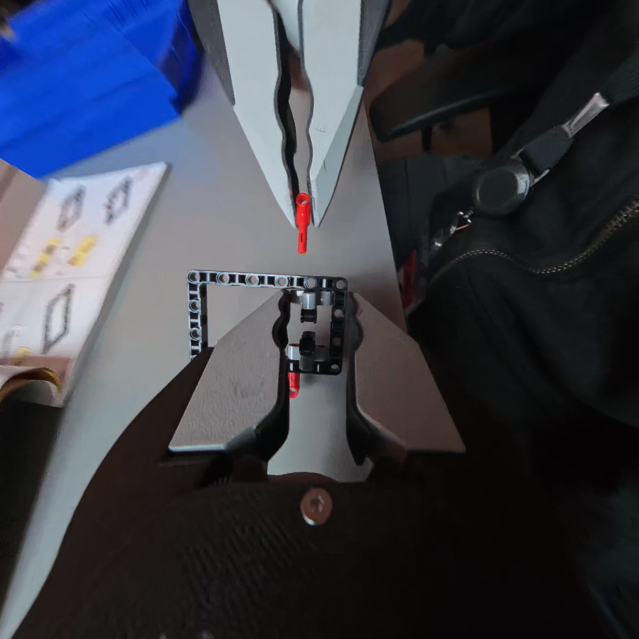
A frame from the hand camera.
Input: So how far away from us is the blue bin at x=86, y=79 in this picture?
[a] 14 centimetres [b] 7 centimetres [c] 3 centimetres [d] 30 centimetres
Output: [d]
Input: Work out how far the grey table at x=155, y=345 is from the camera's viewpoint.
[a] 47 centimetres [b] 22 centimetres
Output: [b]
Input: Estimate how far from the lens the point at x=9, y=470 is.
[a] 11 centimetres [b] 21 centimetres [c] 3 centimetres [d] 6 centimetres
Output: [b]
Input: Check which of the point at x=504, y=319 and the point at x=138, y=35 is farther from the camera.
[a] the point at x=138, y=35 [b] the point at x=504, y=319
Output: [a]
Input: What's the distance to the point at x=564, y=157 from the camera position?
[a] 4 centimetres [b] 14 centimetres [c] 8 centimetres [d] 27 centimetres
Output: [b]
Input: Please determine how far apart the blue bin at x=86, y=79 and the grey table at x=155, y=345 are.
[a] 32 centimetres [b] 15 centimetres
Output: [a]
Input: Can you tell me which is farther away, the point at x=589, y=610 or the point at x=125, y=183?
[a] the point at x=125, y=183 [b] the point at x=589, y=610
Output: [a]
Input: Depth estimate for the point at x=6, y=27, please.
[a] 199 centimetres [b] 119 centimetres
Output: [a]
